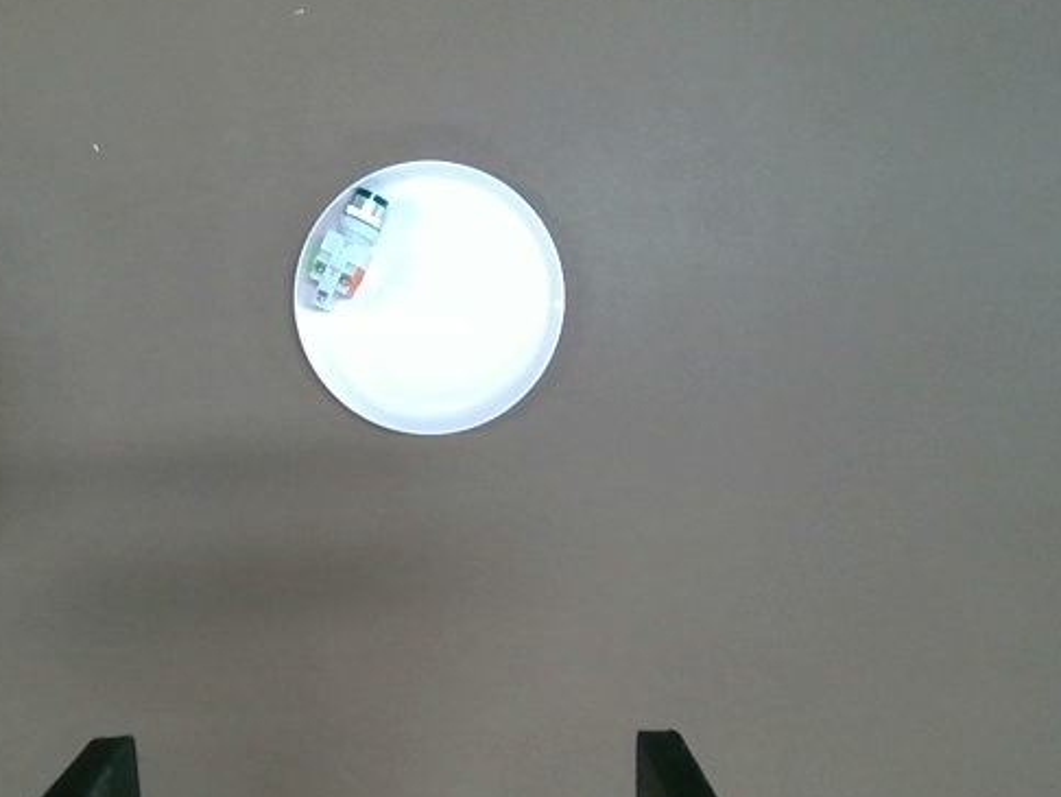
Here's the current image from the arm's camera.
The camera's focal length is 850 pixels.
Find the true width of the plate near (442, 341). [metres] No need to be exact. Maybe 0.18m.
